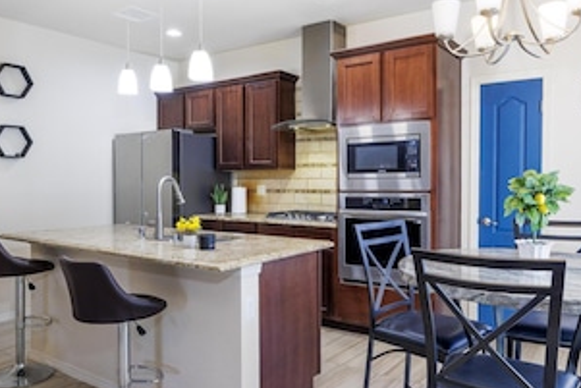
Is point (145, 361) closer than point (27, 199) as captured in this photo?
Yes

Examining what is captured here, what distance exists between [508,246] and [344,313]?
144 cm

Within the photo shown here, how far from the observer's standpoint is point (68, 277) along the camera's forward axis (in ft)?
7.35

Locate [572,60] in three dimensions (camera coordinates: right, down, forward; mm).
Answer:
(2109, -994, 3594)

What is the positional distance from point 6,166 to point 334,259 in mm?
3142

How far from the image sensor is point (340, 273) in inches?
164

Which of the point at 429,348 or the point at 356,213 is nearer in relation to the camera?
the point at 429,348

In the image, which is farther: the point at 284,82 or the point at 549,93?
the point at 284,82

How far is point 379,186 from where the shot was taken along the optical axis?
4.05 meters

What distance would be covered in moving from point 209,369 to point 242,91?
3.30 metres

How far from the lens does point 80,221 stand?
5165mm

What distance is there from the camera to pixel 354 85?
4.22 m

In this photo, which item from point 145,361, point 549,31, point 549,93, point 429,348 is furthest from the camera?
point 549,93

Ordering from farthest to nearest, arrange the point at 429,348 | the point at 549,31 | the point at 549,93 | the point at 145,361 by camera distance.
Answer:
1. the point at 549,93
2. the point at 145,361
3. the point at 549,31
4. the point at 429,348

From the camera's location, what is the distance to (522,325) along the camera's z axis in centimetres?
229

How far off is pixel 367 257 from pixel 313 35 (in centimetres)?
277

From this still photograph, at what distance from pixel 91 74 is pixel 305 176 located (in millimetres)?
2536

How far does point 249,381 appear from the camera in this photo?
2.41 meters

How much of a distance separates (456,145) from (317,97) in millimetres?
1348

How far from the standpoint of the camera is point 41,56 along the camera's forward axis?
477cm

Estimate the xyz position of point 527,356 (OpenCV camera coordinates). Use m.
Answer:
(1.76, 1.20, 3.58)

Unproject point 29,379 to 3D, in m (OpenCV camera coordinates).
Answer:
(-1.69, 1.20, 3.19)

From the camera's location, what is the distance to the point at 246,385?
238 centimetres
